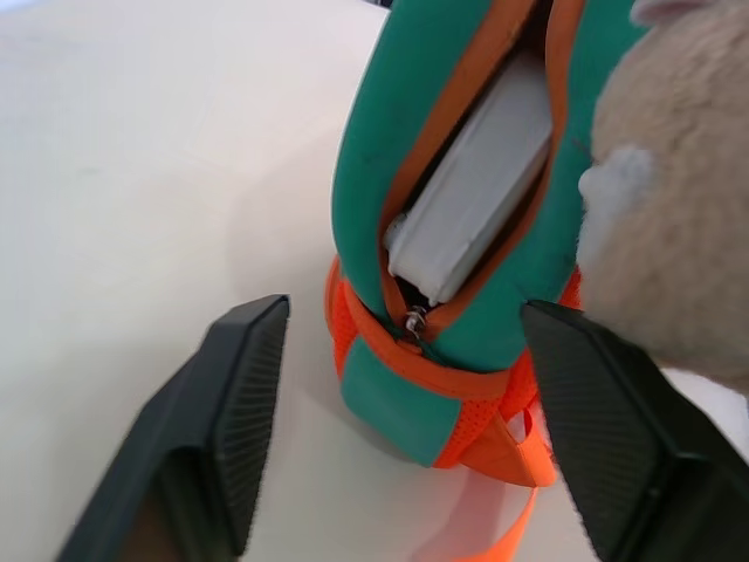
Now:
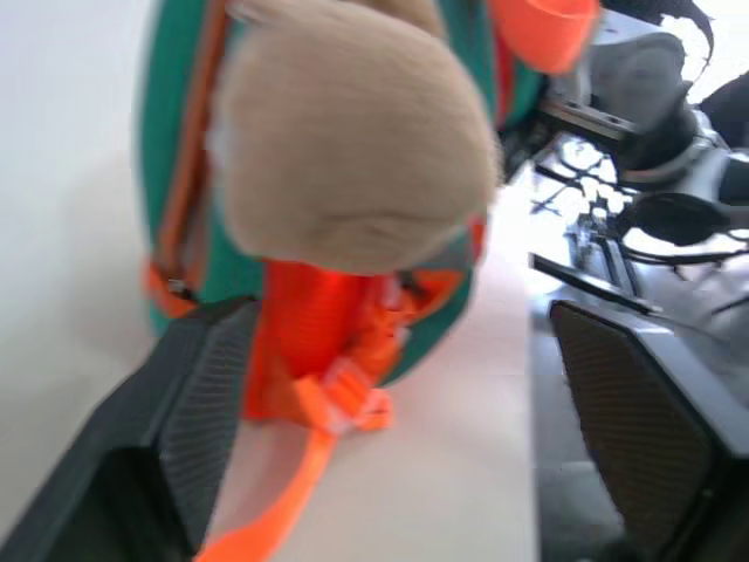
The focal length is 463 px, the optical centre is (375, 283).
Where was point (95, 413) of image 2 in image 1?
on the gripper
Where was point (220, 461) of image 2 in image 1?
on the gripper
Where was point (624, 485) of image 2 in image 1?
on the gripper
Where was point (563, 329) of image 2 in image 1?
on the gripper
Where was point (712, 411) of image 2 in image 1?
on the gripper
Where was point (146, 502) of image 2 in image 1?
on the gripper
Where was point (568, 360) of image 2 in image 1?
on the gripper
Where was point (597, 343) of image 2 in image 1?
on the gripper
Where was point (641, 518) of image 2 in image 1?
on the gripper
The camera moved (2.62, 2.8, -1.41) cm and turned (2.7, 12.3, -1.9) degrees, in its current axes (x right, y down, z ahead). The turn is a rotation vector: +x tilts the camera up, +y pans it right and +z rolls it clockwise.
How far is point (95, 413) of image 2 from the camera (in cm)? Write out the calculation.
Match in image 1: it moves with the camera, so can't triangulate
Estimated depth ≈ 6.2 cm
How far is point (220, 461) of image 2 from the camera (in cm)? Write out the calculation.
Match in image 1: it moves with the camera, so can't triangulate
Estimated depth ≈ 7.6 cm
